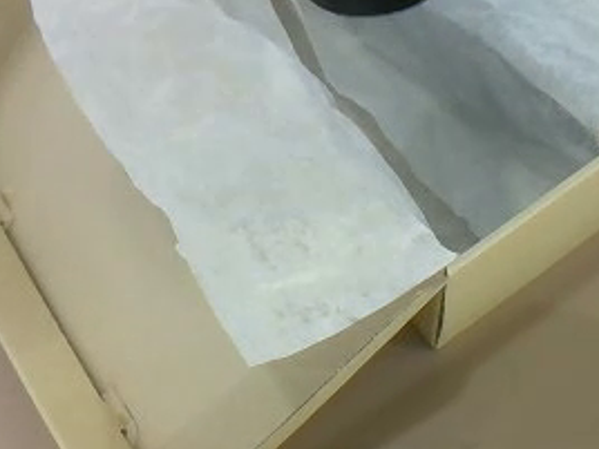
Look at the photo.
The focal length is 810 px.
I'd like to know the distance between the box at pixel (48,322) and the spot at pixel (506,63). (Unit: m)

0.31 m.

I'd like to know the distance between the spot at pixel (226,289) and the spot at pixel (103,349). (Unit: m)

0.15 m.

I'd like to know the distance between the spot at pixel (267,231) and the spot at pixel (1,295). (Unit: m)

0.20 m.

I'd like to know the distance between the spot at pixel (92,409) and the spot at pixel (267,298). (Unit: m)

0.16 m.

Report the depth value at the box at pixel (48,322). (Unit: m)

0.48 m.

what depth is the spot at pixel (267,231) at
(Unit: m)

0.36 m.

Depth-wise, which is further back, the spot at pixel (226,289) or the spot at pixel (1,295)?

The spot at pixel (1,295).

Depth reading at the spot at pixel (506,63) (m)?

0.44 m.

